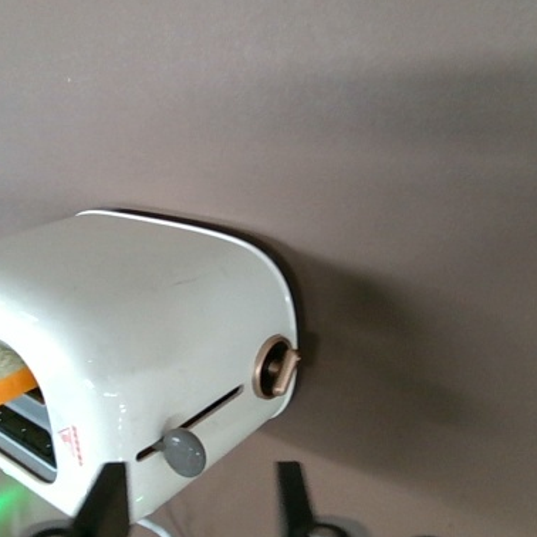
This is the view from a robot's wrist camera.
- Which way should I jog the tool to line it up with the toaster, left or right?
= left
- camera view, up or down, to get the fingers pointed at the toaster
= up
